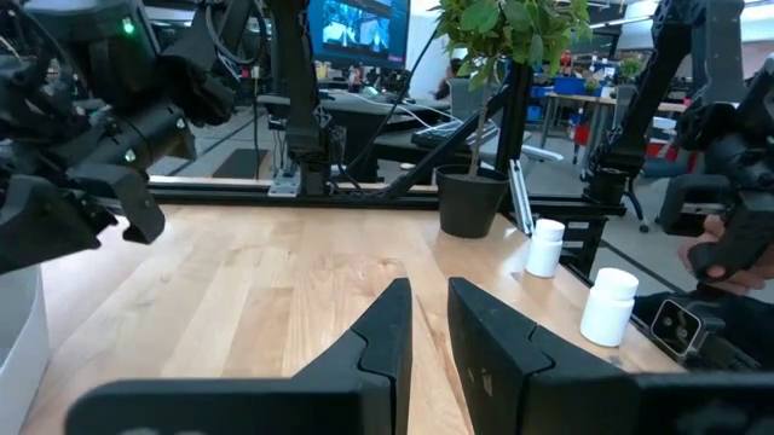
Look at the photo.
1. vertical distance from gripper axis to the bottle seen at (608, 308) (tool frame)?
down 155 millimetres
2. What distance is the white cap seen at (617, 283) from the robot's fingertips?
342 millimetres
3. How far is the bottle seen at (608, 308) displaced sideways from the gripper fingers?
right 204 millimetres
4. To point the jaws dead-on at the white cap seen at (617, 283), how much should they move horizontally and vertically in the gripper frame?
right 209 millimetres, then down 129 millimetres
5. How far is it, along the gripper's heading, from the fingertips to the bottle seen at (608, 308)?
235 millimetres
